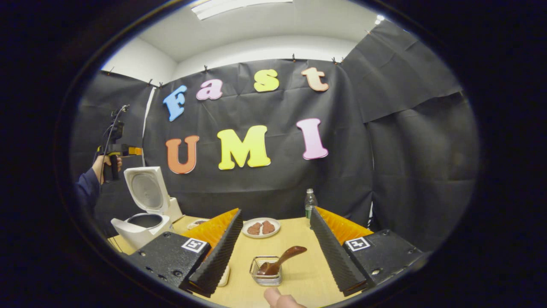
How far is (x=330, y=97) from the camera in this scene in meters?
0.885

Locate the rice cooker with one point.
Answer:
(143, 217)

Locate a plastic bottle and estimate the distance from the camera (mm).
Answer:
[310, 201], 611 mm

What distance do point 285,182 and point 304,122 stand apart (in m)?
0.468

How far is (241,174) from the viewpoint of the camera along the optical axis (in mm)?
866

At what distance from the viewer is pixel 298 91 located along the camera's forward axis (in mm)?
914

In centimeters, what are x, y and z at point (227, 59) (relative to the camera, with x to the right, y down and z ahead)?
(-46.9, -109.9, 96.5)

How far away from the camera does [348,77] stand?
902mm

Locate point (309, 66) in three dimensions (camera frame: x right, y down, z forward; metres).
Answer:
(0.305, -0.918, 0.949)

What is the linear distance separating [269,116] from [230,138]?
0.329m

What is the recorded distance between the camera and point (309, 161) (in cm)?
85.4

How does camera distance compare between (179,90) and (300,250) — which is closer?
(300,250)

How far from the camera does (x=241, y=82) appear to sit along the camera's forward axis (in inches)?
36.27

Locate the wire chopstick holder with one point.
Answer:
(265, 273)

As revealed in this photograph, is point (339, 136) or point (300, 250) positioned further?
point (339, 136)

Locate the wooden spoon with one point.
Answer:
(282, 259)

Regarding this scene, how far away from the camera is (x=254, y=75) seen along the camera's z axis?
0.935m

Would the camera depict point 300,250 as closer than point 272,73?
Yes

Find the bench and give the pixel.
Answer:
[299, 273]

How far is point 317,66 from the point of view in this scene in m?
0.948

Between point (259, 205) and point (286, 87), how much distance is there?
0.988 m

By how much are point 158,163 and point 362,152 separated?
1507 millimetres
